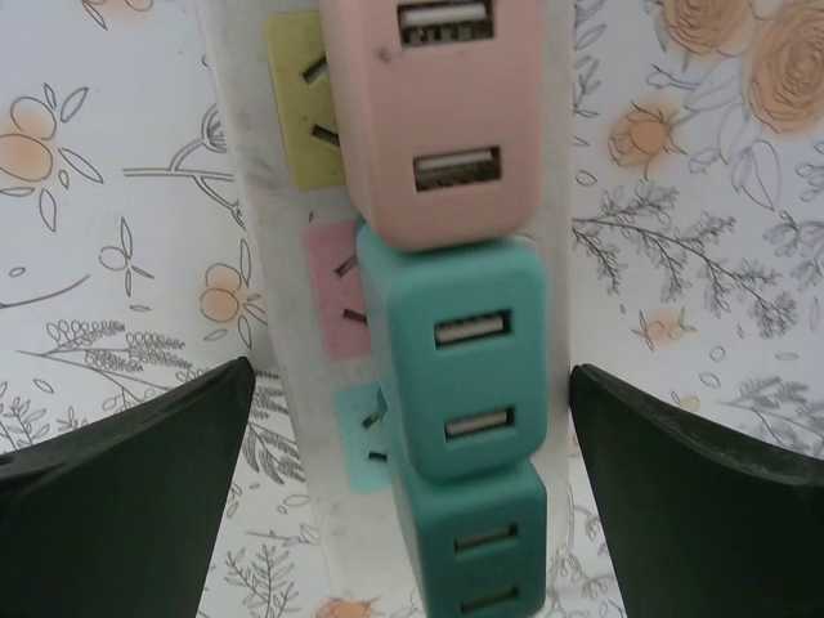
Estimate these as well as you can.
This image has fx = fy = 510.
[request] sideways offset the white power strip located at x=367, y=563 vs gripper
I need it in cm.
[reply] 1.2 cm to the left
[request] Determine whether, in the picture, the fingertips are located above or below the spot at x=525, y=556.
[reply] above
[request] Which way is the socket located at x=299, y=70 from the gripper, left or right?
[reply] left
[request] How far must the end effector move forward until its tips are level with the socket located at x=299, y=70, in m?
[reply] 0.019 m
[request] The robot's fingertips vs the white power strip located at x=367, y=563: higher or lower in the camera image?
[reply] higher
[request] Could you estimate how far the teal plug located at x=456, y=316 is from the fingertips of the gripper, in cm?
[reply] 7.5 cm
